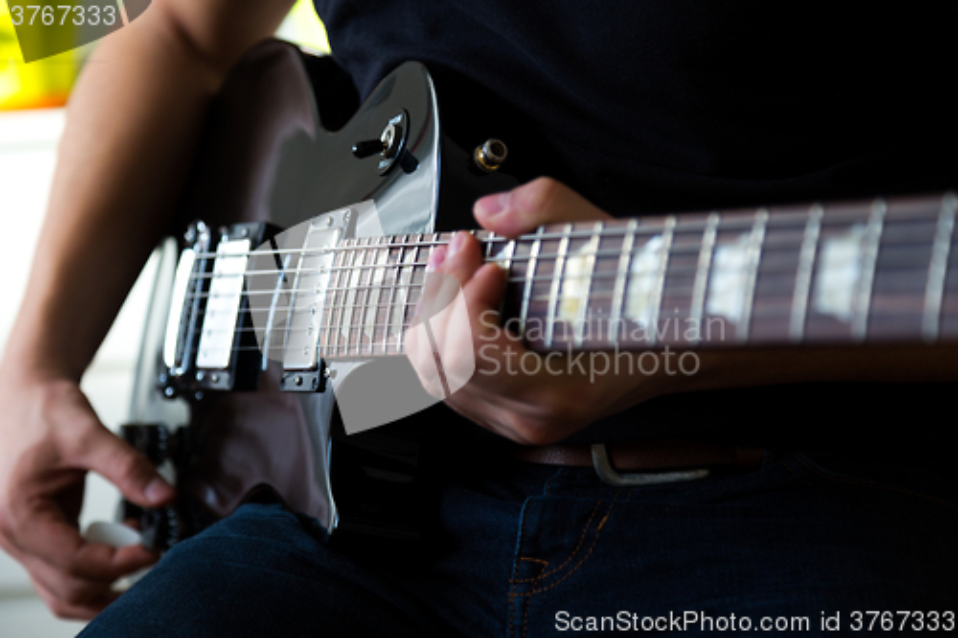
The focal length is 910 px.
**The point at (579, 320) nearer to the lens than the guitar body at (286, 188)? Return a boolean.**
true

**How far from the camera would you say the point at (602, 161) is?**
approximately 446 millimetres

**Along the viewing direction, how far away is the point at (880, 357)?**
approximately 401 millimetres

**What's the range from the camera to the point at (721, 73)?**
approximately 419 millimetres

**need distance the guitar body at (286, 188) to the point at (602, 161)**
approximately 200 millimetres

